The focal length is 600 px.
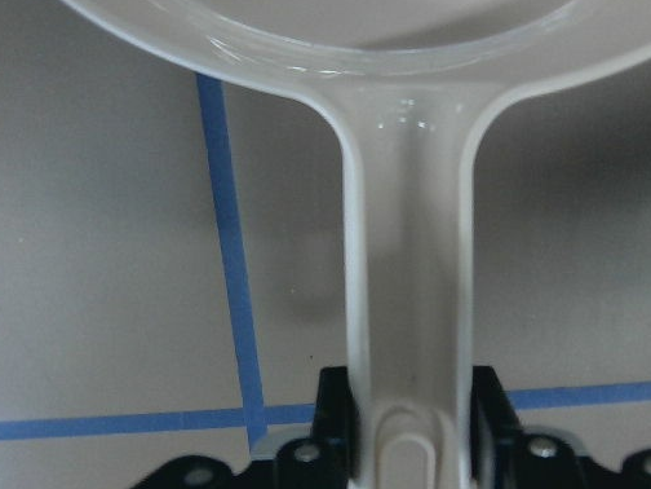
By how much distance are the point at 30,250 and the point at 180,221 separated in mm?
67

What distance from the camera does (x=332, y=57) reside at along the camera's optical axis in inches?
7.23

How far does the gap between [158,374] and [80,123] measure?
115 mm

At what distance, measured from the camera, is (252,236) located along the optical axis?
0.864 feet

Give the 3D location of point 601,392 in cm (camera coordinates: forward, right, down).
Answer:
(27.2, 12.8, 6.9)

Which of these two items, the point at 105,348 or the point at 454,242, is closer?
the point at 454,242

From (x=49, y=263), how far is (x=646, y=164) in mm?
259

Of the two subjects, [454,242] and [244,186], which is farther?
[244,186]

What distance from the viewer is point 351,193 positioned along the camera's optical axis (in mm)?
144

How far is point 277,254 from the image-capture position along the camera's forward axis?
265 mm

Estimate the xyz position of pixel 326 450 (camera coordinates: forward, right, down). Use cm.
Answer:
(11.2, 0.0, 3.8)

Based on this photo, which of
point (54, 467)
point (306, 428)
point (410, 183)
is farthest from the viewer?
point (54, 467)

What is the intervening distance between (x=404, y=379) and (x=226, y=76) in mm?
86

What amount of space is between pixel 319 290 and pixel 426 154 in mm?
131

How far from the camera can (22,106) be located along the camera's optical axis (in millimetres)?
254

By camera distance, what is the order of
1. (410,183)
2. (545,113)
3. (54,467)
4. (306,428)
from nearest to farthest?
(306,428) < (410,183) < (545,113) < (54,467)

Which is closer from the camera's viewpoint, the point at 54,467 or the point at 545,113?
the point at 545,113

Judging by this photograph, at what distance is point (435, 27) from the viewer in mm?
189

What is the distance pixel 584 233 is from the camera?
0.254m

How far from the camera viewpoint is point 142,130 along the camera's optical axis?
25.4 cm

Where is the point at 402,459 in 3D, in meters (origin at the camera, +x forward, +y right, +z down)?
(0.146, 0.019, 0.053)

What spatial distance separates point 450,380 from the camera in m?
0.144

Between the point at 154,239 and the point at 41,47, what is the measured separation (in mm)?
88
